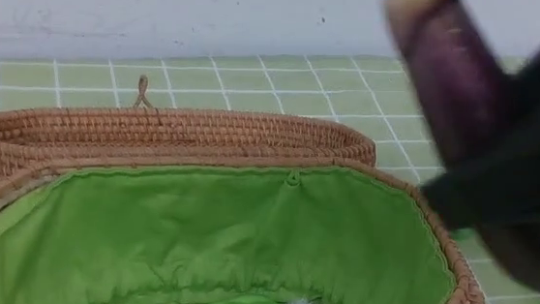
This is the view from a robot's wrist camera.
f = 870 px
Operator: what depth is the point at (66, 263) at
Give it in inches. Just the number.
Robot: 19.1
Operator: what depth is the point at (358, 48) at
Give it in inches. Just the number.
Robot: 35.7
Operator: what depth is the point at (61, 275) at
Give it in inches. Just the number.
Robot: 19.1
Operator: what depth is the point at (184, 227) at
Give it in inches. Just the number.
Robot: 20.3
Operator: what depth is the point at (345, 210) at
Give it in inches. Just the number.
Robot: 20.3
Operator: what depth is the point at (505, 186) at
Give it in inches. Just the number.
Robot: 12.5
